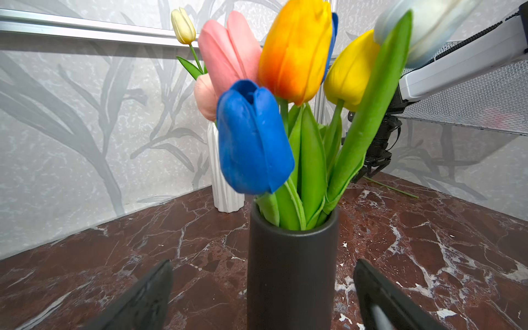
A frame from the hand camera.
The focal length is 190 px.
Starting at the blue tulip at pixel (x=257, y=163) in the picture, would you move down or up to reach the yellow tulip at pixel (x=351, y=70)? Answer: up
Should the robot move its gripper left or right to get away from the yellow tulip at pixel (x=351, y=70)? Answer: left
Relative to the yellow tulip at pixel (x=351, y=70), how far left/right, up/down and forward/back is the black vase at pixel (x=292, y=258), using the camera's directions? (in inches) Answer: left: 1.4, down: 4.5, forward: 0.4
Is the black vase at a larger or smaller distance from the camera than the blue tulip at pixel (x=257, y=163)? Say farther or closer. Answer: farther
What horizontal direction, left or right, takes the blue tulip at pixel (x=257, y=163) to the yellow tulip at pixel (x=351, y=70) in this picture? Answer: right
